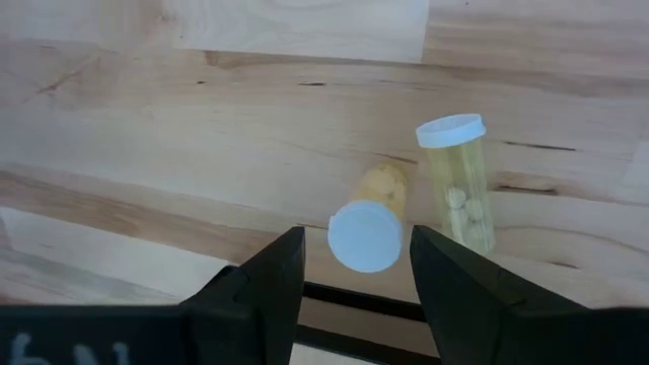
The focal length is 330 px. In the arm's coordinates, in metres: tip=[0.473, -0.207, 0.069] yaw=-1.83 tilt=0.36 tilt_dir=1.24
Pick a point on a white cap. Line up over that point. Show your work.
White cap: at (363, 224)
Where the gripper would land: (364, 229)
Offset right in the image ≈ -0.001 m
Offset up in the image ≈ 0.002 m
Image right, in the arm's axes = (cos(yaw), sin(yaw)) = (cos(-1.83), sin(-1.83)) = (-0.256, -0.967)
Image up, in the arm's axes = (-sin(yaw), cos(yaw)) = (0.967, -0.256)
Move = offset right × image right + offset up × image up = -0.001 × (-0.256, -0.967) + 0.002 × (0.967, -0.256) = (0.002, 0.000) m
Target = tip + move = (0.473, -0.207) + (0.002, 0.000) = (0.475, -0.207) m
Distance to move = √(0.002² + 0.000²) = 0.002 m
Lined up already (within 0.02 m)? 0.002 < 0.02, so yes
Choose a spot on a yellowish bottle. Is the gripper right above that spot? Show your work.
Yellowish bottle: at (449, 136)
Where the gripper would land: (364, 229)
Offset right in the image ≈ 0.024 m
Offset up in the image ≈ 0.027 m
Image right, in the arm's axes = (cos(yaw), sin(yaw)) = (cos(-1.83), sin(-1.83)) = (-0.256, -0.967)
Image up, in the arm's axes = (-sin(yaw), cos(yaw)) = (0.967, -0.256)
Move = offset right × image right + offset up × image up = 0.024 × (-0.256, -0.967) + 0.027 × (0.967, -0.256) = (0.020, -0.030) m
Target = tip + move = (0.473, -0.207) + (0.020, -0.030) = (0.493, -0.237) m
Distance to move = √(0.020² + (-0.030)²) = 0.036 m
Lined up (within 0.02 m)? 0.036 ≥ 0.02, so no
